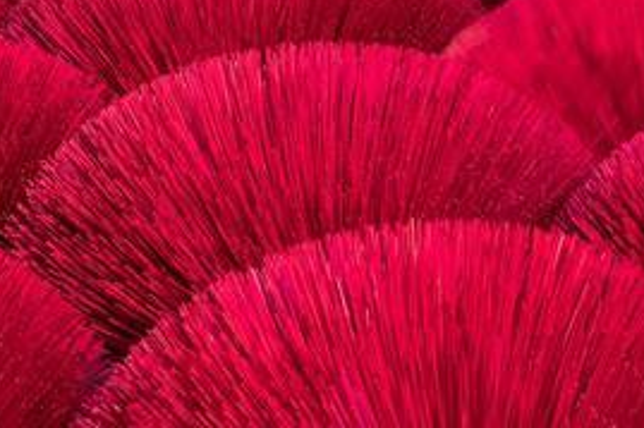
the dark red incense bundle at [276, 170] major axis length: 0.49 m
the dark red incense bundle at [276, 170] depth value: 2.95 m
